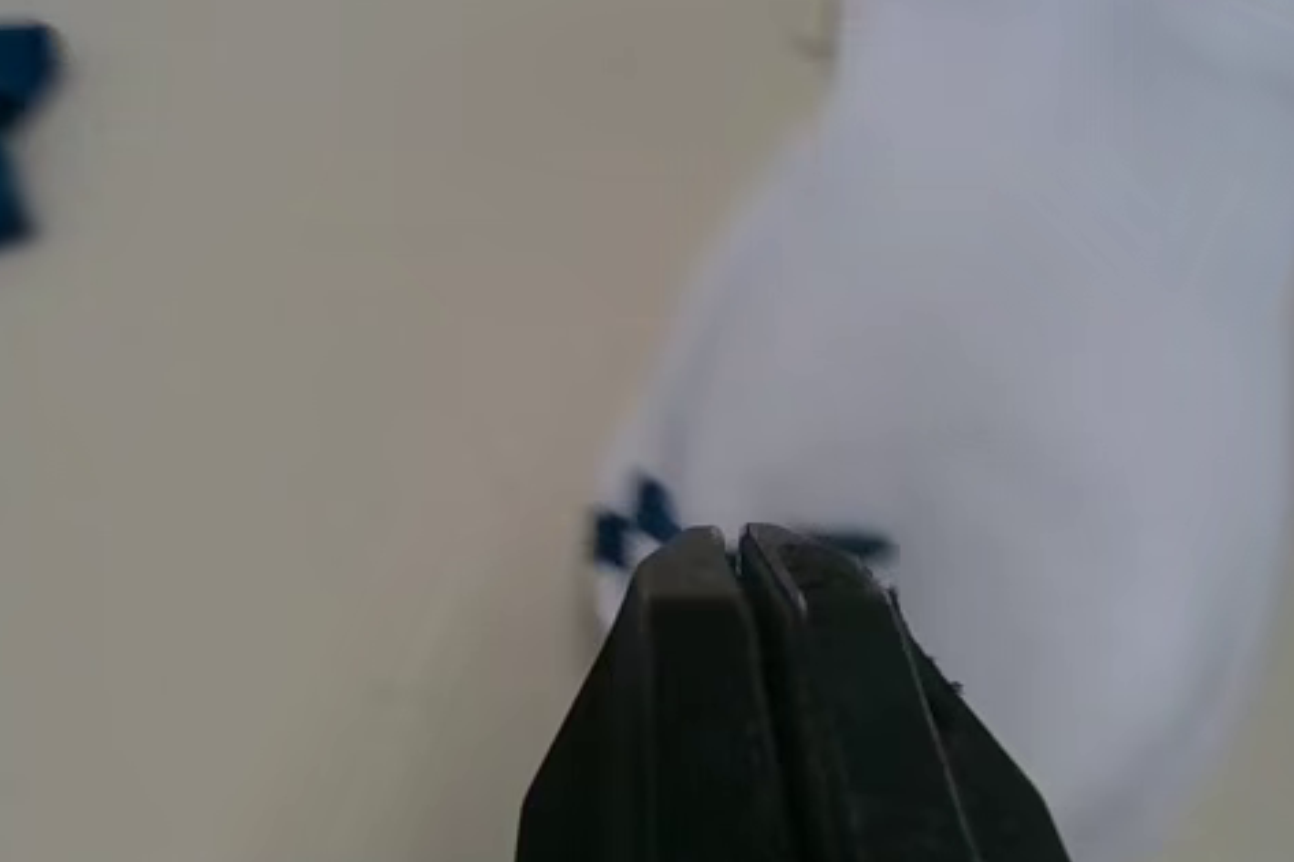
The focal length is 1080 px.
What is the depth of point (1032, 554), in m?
0.127
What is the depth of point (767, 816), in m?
0.060
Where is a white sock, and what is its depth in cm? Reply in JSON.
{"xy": [1054, 463], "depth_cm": 13.5}
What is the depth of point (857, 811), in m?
0.060
